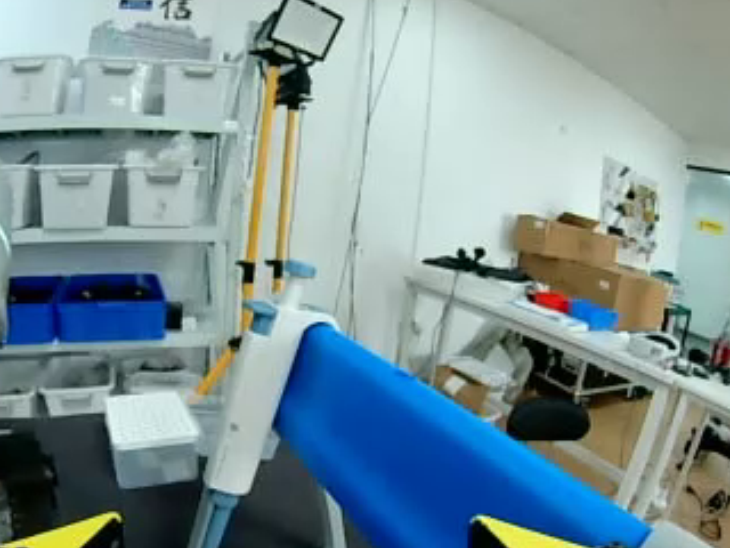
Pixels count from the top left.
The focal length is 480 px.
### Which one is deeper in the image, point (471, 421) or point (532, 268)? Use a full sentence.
Comparing point (532, 268) with point (471, 421), the object at greater depth is point (532, 268).

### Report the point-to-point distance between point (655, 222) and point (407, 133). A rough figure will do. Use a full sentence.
The distance of point (655, 222) from point (407, 133) is about 3.2 m.

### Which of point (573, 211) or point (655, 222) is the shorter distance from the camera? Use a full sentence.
Weighing point (573, 211) against point (655, 222) for camera distance, the nearer is point (573, 211).

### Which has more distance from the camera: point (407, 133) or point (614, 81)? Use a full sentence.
Between point (614, 81) and point (407, 133), the object deeper in the scene is point (614, 81).

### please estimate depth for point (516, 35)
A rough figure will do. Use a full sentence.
The depth of point (516, 35) is 3.1 m.

